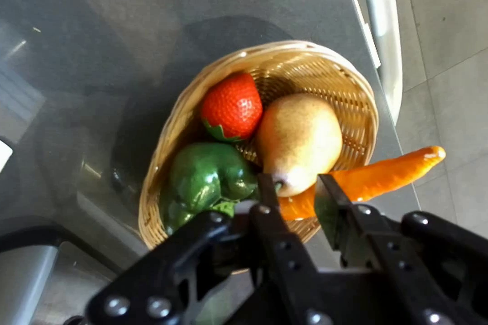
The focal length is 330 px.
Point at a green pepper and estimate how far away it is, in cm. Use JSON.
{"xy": [210, 177], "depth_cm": 20.7}
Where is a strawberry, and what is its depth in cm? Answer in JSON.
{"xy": [232, 107], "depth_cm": 21.0}
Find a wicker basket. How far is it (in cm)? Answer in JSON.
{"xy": [353, 107], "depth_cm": 22.9}
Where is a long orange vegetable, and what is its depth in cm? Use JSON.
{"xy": [386, 173], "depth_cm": 19.9}
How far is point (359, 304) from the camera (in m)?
0.084
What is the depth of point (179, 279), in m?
0.093
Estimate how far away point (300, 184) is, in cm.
21.2
